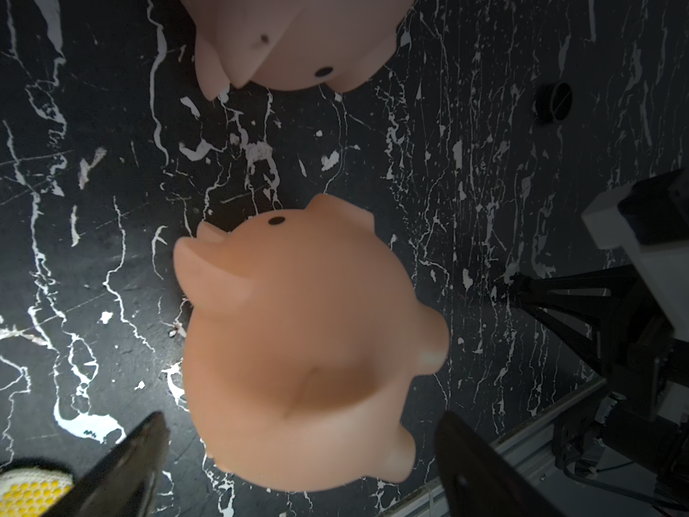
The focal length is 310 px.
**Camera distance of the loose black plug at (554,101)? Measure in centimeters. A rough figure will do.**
29

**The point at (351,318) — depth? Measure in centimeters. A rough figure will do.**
11

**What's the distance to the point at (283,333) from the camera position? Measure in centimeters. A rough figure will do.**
10

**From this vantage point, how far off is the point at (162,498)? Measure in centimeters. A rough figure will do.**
18

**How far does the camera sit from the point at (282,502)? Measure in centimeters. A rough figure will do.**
23

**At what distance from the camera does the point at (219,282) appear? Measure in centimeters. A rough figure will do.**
10

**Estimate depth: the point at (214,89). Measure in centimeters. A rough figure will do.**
13

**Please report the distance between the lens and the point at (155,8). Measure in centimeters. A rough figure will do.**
13

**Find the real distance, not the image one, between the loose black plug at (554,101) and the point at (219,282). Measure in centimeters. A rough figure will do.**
32

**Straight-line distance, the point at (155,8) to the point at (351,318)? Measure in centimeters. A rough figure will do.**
16

